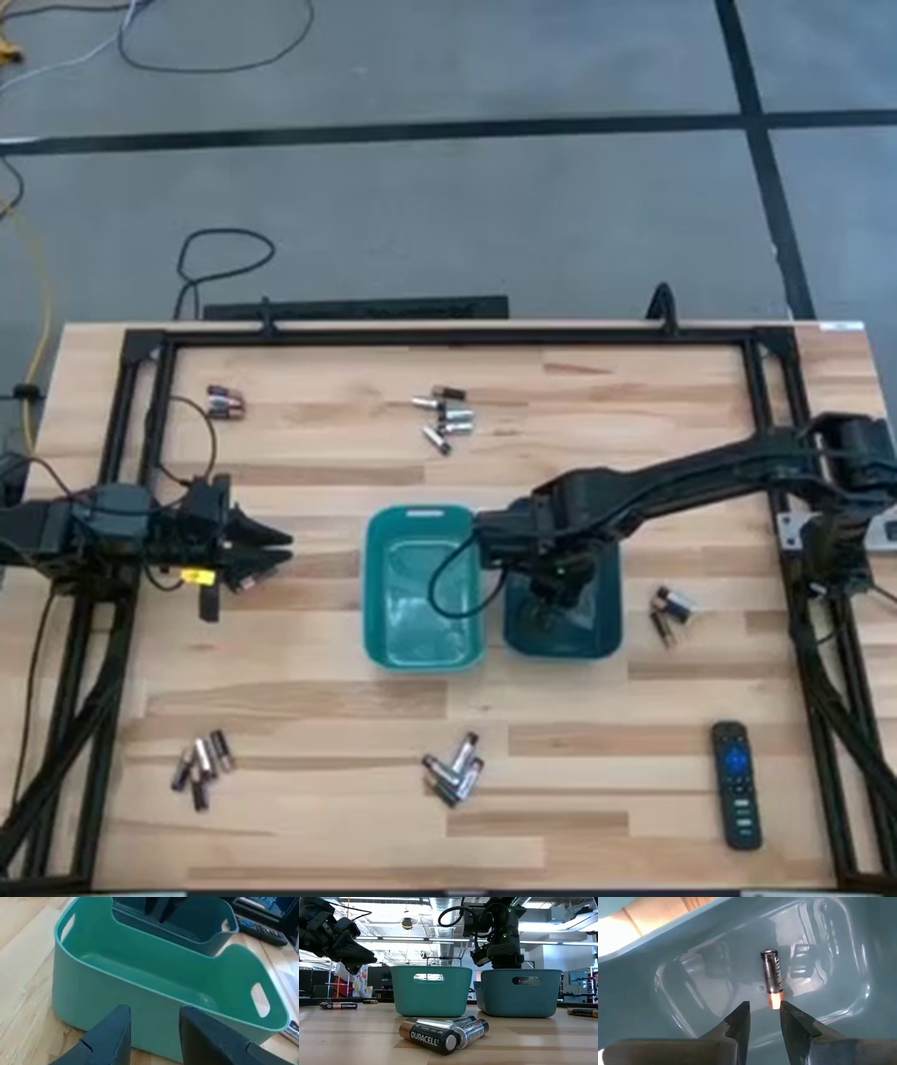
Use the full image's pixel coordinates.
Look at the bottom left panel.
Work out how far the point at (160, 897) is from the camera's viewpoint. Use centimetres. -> Roughly 42.4 centimetres.
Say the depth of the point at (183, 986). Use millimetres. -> Roughly 406 millimetres.
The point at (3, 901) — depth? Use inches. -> Roughly 14.9 inches.
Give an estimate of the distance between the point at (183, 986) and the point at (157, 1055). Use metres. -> Roughly 0.138 metres.
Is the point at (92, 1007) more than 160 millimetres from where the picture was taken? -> Yes.
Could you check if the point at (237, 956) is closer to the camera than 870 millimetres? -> Yes.
